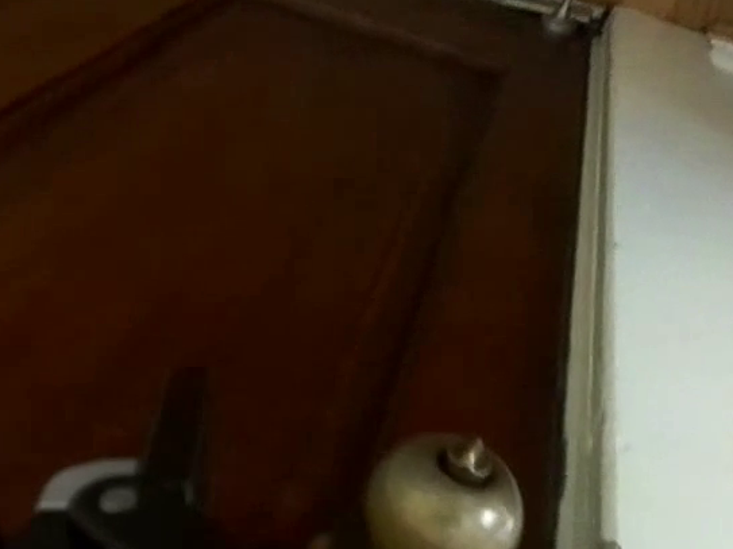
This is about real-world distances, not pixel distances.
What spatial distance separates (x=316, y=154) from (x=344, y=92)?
0.462 feet

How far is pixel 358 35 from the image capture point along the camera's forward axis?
101.6cm

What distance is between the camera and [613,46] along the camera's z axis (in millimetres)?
1024

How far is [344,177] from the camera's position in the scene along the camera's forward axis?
725mm

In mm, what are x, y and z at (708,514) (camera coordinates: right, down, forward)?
(136, 96, 407)

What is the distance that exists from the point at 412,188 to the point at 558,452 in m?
0.307

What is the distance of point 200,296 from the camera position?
1.823 ft

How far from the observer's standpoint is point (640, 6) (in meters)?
1.216

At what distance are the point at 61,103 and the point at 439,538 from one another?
1.642 ft

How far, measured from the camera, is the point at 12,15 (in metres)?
0.817

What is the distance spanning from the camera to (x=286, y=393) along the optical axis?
0.505 m

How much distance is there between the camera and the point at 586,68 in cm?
105.2

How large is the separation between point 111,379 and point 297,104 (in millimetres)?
393

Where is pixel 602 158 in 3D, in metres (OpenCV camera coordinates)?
(0.176, -0.087, 0.757)

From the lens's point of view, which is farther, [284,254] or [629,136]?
[629,136]

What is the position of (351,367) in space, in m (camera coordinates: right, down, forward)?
(-0.009, 0.050, 0.535)

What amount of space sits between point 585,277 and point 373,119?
0.293m

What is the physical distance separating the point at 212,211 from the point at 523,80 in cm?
43.1

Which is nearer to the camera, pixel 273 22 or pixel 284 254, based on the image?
pixel 284 254

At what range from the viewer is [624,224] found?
632 mm

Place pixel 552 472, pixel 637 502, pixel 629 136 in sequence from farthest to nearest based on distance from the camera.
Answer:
pixel 629 136, pixel 552 472, pixel 637 502

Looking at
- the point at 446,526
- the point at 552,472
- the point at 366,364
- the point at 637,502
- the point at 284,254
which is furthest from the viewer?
the point at 284,254
